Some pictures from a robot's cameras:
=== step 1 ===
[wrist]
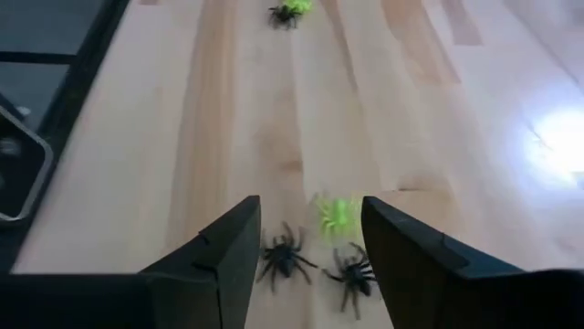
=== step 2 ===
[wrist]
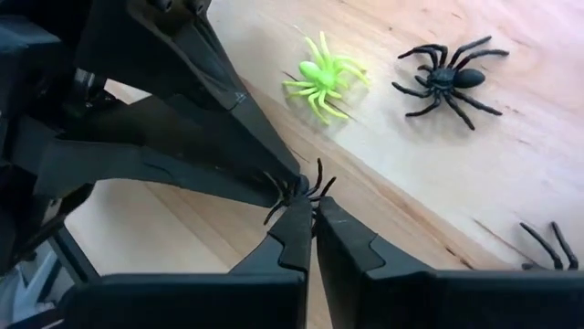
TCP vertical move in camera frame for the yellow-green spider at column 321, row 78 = up
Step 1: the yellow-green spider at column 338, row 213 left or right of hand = right
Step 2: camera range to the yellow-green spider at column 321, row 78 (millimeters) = 109
